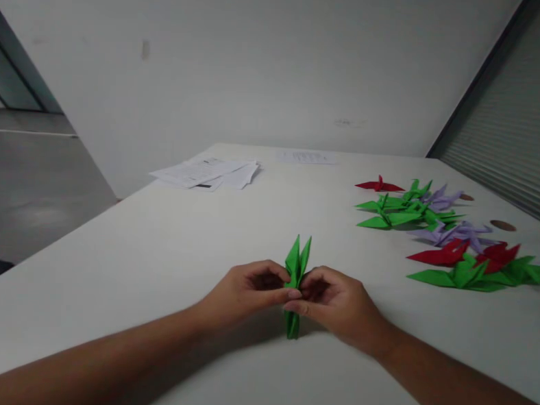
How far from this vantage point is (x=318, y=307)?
10.04 inches

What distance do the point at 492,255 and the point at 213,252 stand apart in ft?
1.96

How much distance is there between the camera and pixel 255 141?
3.482ft

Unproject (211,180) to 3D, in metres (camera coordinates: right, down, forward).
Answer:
(-0.188, -0.099, 0.729)

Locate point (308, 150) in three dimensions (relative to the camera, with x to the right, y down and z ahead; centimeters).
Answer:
(19.0, -33.5, 104.2)

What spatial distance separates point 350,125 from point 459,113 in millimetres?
476

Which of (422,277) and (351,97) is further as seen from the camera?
(351,97)

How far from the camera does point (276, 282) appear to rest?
1.068ft

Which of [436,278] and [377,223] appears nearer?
[436,278]

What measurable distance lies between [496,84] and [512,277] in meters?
0.99

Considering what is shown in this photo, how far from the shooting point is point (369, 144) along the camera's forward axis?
1.09 m

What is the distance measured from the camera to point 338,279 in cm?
26.1

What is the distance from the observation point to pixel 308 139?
1060 millimetres

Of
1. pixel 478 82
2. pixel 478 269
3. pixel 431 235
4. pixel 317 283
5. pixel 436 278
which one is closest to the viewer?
pixel 317 283

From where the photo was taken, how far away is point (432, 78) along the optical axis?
884mm

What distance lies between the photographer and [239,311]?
261 millimetres

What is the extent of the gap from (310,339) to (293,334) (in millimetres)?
29

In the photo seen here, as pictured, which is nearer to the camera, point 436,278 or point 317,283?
point 317,283

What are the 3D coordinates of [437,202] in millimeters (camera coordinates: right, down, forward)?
(489, -2, 594)

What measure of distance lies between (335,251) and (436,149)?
104.0 centimetres

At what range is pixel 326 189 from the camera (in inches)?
27.40

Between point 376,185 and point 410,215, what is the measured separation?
208 mm

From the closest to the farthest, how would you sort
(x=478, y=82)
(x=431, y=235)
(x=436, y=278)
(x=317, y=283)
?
(x=317, y=283)
(x=436, y=278)
(x=431, y=235)
(x=478, y=82)
